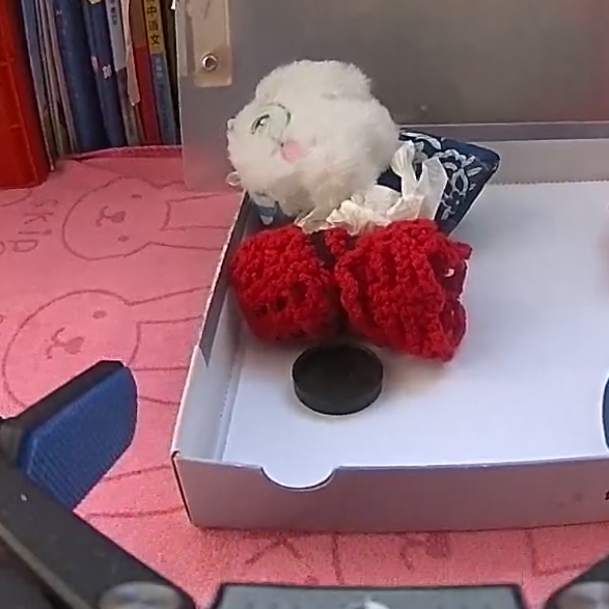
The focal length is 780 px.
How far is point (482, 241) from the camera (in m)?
0.36
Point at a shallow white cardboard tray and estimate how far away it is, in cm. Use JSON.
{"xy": [490, 436], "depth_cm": 25.9}
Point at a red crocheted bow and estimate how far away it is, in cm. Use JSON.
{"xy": [392, 285], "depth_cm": 27.7}
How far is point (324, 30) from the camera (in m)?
0.42
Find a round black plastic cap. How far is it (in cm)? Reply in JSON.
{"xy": [334, 380], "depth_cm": 27.7}
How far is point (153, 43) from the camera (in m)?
0.44
